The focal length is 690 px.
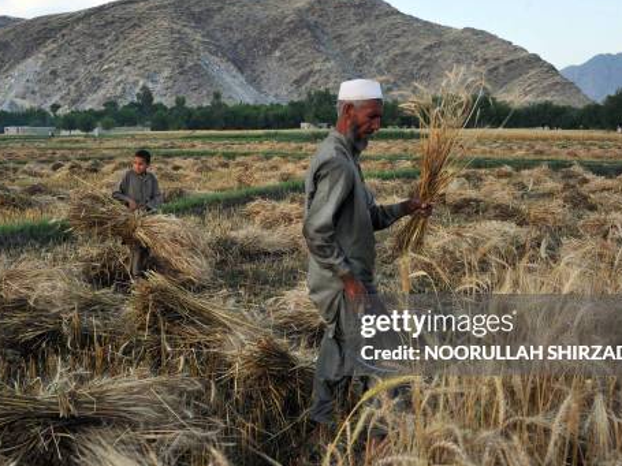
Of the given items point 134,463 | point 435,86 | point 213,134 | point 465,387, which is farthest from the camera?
point 213,134

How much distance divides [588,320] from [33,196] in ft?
38.8

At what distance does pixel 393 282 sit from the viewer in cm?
602

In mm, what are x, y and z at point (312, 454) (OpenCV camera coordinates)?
(6, 964, 3013)

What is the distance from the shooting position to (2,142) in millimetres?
48897

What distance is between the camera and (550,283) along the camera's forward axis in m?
3.36

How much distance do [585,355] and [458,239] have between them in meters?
4.05

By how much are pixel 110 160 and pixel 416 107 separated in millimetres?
22660

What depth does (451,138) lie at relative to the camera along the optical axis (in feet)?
9.90

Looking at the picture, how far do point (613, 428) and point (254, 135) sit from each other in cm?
5090

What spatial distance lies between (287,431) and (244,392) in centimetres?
33

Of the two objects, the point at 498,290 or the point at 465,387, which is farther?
the point at 498,290

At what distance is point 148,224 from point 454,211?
6.54m

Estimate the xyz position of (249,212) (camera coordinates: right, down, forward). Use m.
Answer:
(-0.91, -0.30, 10.20)

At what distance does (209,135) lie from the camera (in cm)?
5522

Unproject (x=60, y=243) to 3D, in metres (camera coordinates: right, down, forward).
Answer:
(-3.04, 0.13, 8.26)

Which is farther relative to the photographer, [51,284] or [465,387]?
[51,284]

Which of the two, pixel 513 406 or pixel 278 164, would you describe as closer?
pixel 513 406

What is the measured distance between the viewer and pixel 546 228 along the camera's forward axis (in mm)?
9393

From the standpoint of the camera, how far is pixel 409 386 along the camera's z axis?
305 cm

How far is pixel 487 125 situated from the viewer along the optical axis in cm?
319

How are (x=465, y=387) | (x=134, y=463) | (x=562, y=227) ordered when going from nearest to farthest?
(x=134, y=463)
(x=465, y=387)
(x=562, y=227)

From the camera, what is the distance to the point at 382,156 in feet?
85.9
